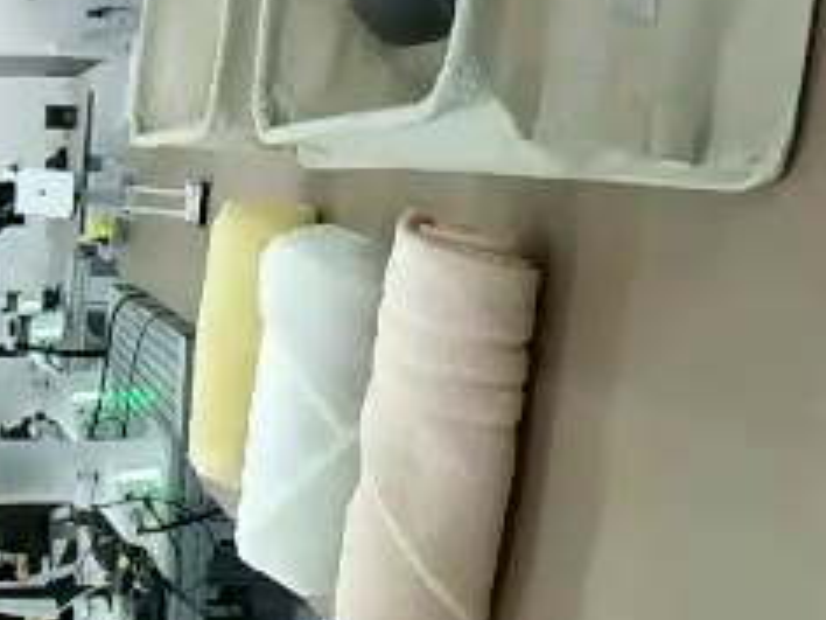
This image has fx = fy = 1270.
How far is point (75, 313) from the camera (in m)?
3.837
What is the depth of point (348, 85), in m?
0.619
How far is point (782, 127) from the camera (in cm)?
41.7
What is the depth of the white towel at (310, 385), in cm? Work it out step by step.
Real span: about 21.9 cm
Edges: (293, 589), (324, 226)
Span in the image = sqrt((324 - 293)^2 + (589 - 226)^2) = 364 px
Depth = focal length * real span / span in the image = 1270 * 21.9 / 364 = 76.4 cm
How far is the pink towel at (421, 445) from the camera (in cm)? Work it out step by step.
Real span: about 7.2 cm
Edges: (361, 436), (514, 460)
Span in the image = sqrt((514 - 361)^2 + (460 - 436)^2) = 155 px
Depth = focal length * real span / span in the image = 1270 * 7.2 / 155 = 59.0 cm
